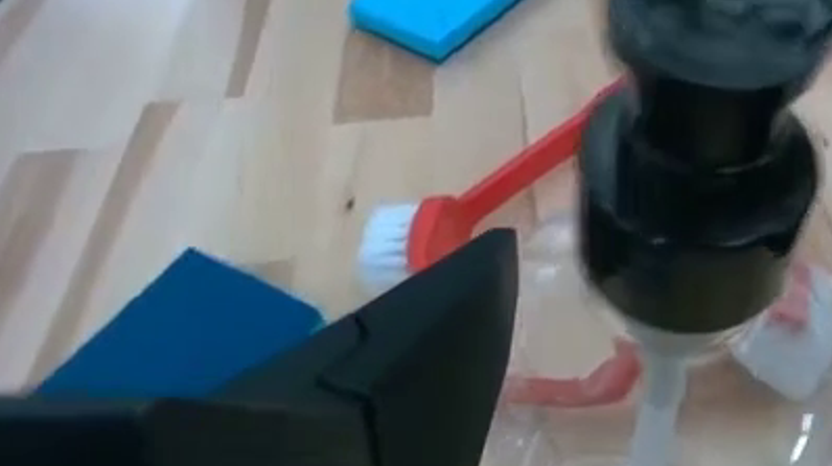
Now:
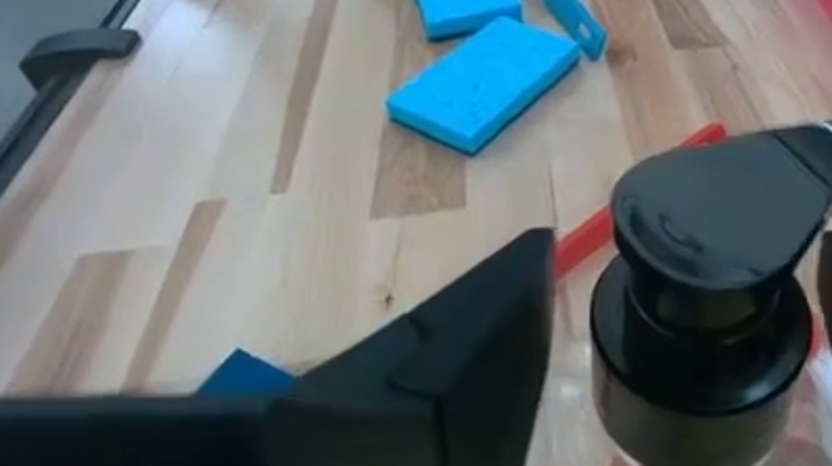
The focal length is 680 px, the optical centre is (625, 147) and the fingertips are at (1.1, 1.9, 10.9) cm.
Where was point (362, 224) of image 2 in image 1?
[324, 129]
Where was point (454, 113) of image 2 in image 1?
[421, 20]
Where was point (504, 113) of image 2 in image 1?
[474, 21]
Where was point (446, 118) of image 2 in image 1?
[412, 24]
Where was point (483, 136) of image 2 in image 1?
[452, 44]
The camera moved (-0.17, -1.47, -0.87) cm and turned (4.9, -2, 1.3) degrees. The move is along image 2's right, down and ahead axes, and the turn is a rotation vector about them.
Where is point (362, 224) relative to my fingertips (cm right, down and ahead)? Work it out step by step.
Match in image 1: (324, 129)
Lens distortion: small
Corrected for the turn = (324, 129) rotated by (-4.9, 2, -1.3) degrees = (352, 194)
Disparity in y = 194 - 224 = -30 px
Pixels from centre = 194 - 147 = 47 px
Depth = (focal length * move down - pixels from centre * move ahead) / disparity = (680 * (-1.47) - 47 * (-0.87)) / (-30) = (-999.6 - (-40.89)) / (-30) = -958.71 / (-30) = 32.0 cm
Right of the camera = (x - centre x) * depth / focal length = (362 - 625) * 32.0 / 680 = -12.4 cm
Down from the camera = (y - centre y) * depth / focal length = (224 - 147) * 32.0 / 680 = 3.6 cm
From the fingertips = (right, down, depth) - fingertips = (-12.4, 3.6, 32.0) - (1.1, 1.9, 10.9) = (-13.5, 1.7, 21.1) cm
Between the fingers? no
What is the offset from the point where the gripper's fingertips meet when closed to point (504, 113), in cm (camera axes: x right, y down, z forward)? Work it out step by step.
Match in image 1: (474, 21)
Lens distortion: small
Corrected for the turn = (474, 21) rotated by (-4.9, 2, -1.3) degrees = (498, 84)
Disparity in y = 84 - 113 = -29 px
Pixels from centre = 84 - 147 = -63 px
Depth = (focal length * move down - pixels from centre * move ahead) / disparity = (680 * (-1.47) - (-63) * (-0.87)) / (-29) = (-999.6 - 54.81) / (-29) = -1054.41 / (-29) = 36.4 cm
Right of the camera = (x - centre x) * depth / focal length = (504 - 625) * 36.4 / 680 = -6.5 cm
Down from the camera = (y - centre y) * depth / focal length = (113 - 147) * 36.4 / 680 = -1.8 cm
From the fingertips = (right, down, depth) - fingertips = (-6.5, -1.8, 36.4) - (1.1, 1.9, 10.9) = (-7.6, -3.7, 25.5) cm
Between the fingers? no
